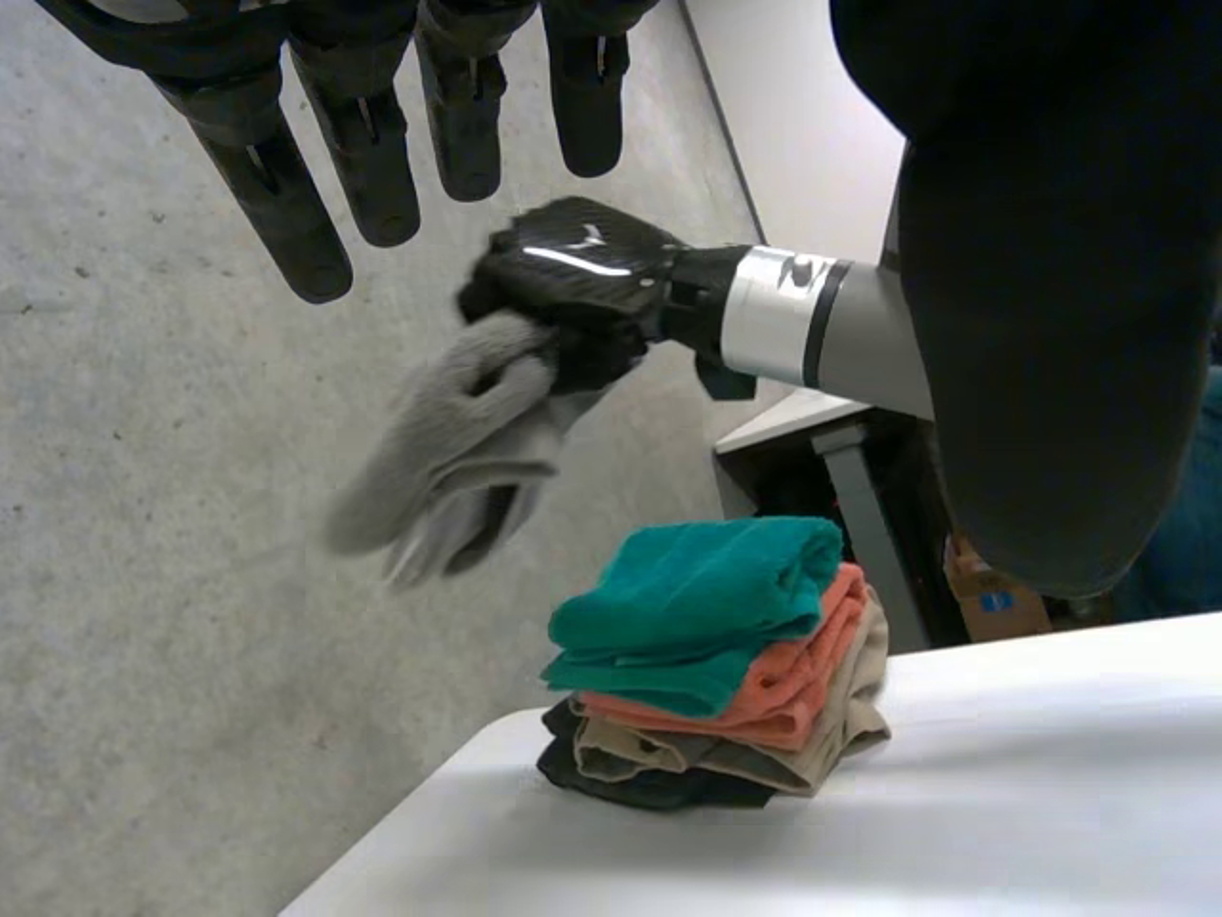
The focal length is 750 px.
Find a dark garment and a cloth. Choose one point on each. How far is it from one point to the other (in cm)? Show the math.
Dark garment: at (655, 791), depth ~ 58.1 cm
Cloth: at (690, 602), depth ~ 55.3 cm
Difference in the image plane ~ 15.4 cm
Depth difference = 58.1 - 55.3 = 2.8 cm
Straight-line distance = sqrt(difference in the image plane**2 + depth difference**2) = sqrt(15.4**2 + 2.8**2) = 15.7 cm
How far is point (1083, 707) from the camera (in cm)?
52.3
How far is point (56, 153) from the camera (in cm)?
67.3
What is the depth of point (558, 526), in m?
1.184
